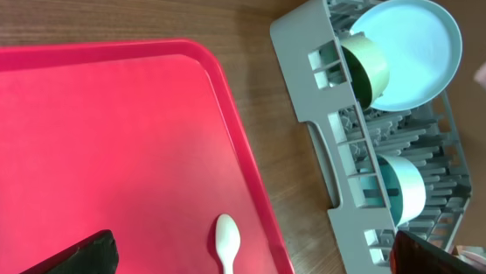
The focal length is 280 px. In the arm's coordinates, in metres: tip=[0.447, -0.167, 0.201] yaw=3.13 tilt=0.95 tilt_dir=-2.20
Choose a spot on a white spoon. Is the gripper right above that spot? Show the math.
White spoon: pixel (227, 235)
Spot straight below the gripper: (106, 228)
Gap right in the image ~ 0.126 m
Gap up in the image ~ -0.009 m
Image right, in the arm's axes = (cos(yaw), sin(yaw)) = (cos(3.13), sin(3.13)) = (-1.000, 0.012)
Image up, in the arm's axes = (-sin(yaw), cos(yaw)) = (-0.012, -1.000)
Move = gap right * image right + gap up * image up = 0.126 * (-1.000, 0.012) + (-0.009) * (-0.012, -1.000) = (-0.126, 0.011) m
Goal = tip + move = (0.447, -0.167) + (-0.126, 0.011) = (0.321, -0.156) m
Length of the move = sqrt((-0.126)**2 + 0.011**2) = 0.126 m
Lined up (within 0.02 m)? 0.126 >= 0.02, so no
